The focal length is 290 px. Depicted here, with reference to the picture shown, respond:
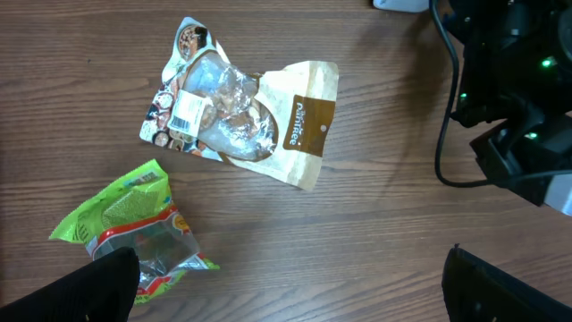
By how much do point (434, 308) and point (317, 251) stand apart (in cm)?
19.3

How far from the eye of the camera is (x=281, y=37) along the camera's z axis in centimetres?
39.6

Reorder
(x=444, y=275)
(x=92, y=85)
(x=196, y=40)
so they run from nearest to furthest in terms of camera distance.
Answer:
(x=444, y=275) → (x=196, y=40) → (x=92, y=85)

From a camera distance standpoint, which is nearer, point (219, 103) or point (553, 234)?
point (219, 103)

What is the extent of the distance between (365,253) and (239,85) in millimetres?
278

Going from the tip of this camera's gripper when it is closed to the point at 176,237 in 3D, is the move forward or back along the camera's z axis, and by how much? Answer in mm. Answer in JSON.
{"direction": "forward", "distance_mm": 228}

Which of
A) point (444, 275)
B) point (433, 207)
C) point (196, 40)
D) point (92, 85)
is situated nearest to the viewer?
point (444, 275)

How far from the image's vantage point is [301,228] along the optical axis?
1.272ft

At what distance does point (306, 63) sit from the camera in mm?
384

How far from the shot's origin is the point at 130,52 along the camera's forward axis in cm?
36.6

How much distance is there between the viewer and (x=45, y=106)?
34.8 cm

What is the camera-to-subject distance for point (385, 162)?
41.0 centimetres

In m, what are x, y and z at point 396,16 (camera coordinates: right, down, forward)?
(0.160, -0.213, 0.423)

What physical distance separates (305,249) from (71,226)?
272 mm

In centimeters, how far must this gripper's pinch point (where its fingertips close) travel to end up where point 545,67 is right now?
26.3

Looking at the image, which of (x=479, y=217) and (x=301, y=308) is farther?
(x=479, y=217)

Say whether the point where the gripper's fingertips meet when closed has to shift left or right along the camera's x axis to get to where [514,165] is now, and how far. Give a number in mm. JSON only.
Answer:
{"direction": "right", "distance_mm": 214}

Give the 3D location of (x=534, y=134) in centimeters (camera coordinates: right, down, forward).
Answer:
(22.2, -2.5, 25.8)

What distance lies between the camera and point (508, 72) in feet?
0.84

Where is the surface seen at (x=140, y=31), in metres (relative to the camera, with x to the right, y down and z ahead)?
(-0.188, -0.167, 0.369)

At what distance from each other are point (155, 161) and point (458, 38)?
1.246 ft

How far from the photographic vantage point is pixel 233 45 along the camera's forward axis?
38.6cm

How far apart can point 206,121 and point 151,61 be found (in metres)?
0.11

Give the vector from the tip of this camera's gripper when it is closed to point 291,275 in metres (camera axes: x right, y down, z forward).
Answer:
(0.007, 0.117, 0.288)

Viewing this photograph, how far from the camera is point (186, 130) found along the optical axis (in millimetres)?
347

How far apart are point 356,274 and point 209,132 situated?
0.886 feet

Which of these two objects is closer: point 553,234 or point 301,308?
point 301,308
